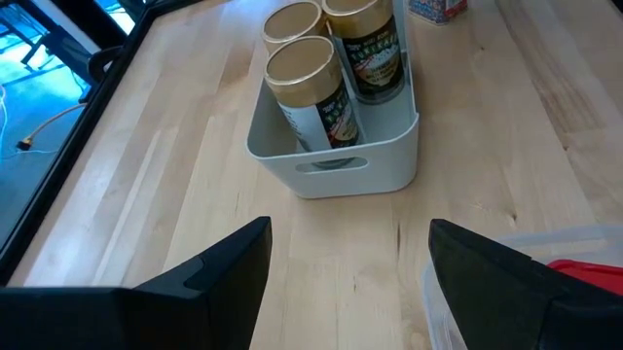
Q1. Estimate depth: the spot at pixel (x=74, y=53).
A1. 242.2 centimetres

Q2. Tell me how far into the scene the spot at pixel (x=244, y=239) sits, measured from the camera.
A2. 8.7 centimetres

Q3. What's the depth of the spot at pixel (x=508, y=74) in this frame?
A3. 31.2 centimetres

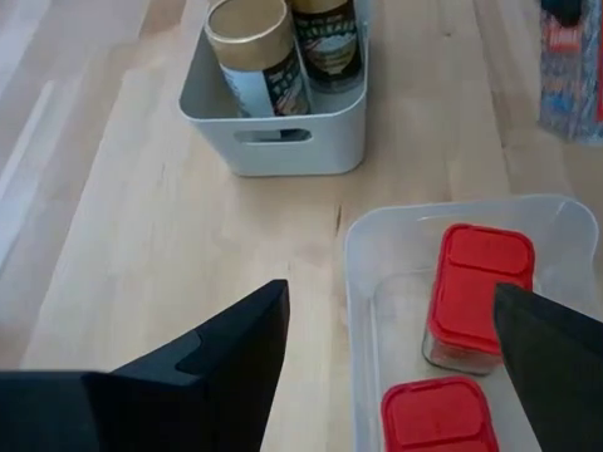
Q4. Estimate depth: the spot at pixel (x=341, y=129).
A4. 28.5 centimetres

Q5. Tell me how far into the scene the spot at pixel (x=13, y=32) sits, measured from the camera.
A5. 54.2 centimetres

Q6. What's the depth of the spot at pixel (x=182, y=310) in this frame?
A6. 32.3 centimetres

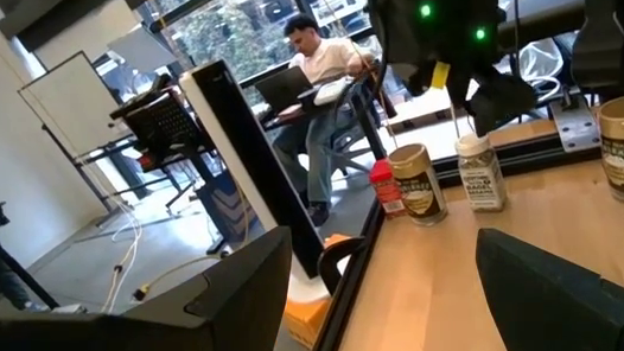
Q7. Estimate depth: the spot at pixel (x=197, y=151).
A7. 232.7 centimetres

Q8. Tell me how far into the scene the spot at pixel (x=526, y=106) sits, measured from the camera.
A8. 35.4 centimetres

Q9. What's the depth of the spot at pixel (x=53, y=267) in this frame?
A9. 417.7 centimetres

